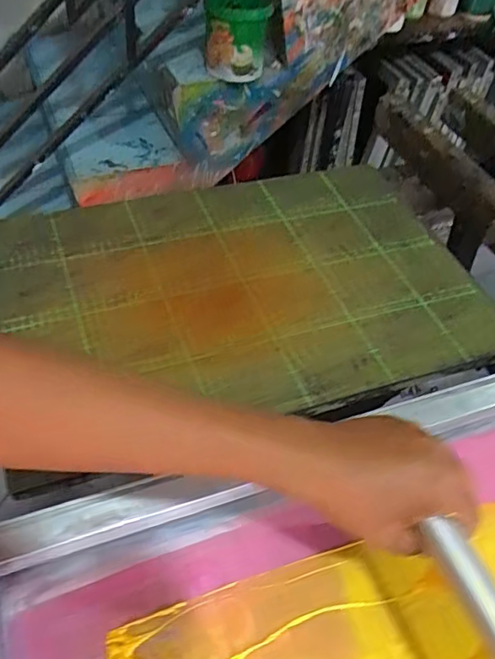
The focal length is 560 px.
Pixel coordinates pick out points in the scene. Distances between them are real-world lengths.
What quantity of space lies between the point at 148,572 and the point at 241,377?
21.7cm

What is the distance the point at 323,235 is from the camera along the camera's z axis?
0.765m

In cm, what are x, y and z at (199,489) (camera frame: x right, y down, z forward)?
(-4.2, 14.1, 48.5)

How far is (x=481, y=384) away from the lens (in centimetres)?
58.6

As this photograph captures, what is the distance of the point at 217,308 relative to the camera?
2.198 ft

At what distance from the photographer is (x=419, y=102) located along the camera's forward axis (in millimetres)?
1772

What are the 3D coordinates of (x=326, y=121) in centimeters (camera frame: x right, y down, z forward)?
(23.1, -60.4, 165.7)

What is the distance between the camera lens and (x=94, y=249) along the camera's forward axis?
707mm

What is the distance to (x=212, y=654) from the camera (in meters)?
0.422

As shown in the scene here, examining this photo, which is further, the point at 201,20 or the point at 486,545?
the point at 201,20

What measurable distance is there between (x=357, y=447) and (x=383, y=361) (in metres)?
0.306

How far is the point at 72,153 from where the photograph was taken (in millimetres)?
1471

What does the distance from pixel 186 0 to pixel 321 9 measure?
1.077ft

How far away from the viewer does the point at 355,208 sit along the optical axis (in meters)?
0.809

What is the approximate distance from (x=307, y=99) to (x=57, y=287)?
3.464 ft

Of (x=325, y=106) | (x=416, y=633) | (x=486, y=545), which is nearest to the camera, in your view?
(x=416, y=633)

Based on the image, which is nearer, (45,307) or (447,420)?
(447,420)

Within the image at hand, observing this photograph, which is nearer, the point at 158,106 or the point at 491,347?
the point at 491,347

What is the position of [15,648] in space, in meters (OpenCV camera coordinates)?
(-0.176, 0.243, 0.412)

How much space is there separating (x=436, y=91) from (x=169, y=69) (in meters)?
0.870

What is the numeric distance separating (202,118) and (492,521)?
1.234m

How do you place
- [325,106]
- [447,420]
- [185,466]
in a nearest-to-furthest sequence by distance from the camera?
[185,466] → [447,420] → [325,106]

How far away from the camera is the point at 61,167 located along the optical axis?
1.520 m
